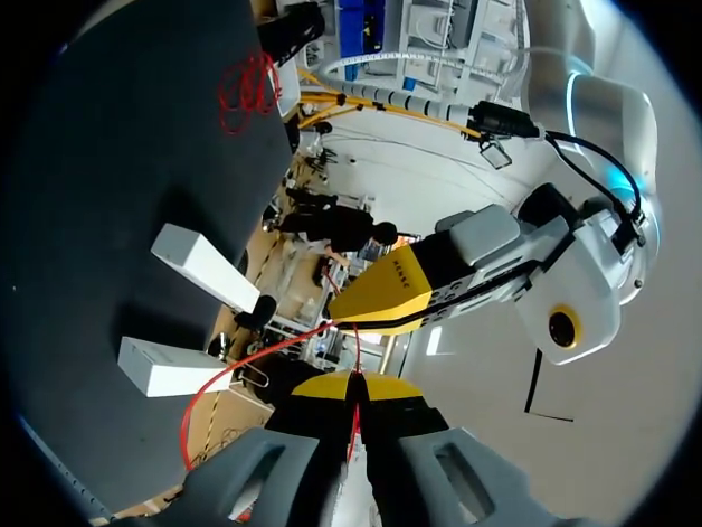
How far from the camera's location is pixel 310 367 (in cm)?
159.1

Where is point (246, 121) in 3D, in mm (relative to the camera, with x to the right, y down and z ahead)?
(-248, -336, 444)

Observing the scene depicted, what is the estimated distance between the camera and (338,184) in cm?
337.0

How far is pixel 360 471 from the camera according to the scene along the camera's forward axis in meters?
3.314

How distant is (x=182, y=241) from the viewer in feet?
1.017

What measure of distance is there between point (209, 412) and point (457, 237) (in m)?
2.536

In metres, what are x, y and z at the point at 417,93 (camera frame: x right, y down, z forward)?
(0.531, -1.396, 1.505)

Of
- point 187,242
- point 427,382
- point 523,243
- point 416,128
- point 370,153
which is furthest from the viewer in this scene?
point 427,382

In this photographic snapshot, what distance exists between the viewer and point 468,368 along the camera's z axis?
265.6 centimetres

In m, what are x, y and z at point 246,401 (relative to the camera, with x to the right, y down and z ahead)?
(-1.344, 1.733, 2.412)

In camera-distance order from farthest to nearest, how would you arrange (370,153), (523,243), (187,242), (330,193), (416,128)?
(330,193), (370,153), (416,128), (187,242), (523,243)

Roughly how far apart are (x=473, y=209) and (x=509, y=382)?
2259 mm

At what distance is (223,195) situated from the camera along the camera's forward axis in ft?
1.541

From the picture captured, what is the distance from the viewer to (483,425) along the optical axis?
5.634 ft

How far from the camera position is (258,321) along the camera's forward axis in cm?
110.9

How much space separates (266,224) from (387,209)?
2.067 meters

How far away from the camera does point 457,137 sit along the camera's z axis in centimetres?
196.6

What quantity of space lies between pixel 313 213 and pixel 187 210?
152.3 cm

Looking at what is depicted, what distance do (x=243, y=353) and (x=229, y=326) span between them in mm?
494

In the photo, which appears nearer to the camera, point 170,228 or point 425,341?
point 170,228

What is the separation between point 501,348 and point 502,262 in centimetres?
268.3

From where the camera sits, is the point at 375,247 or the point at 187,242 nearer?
the point at 187,242

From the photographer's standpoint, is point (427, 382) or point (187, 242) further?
point (427, 382)
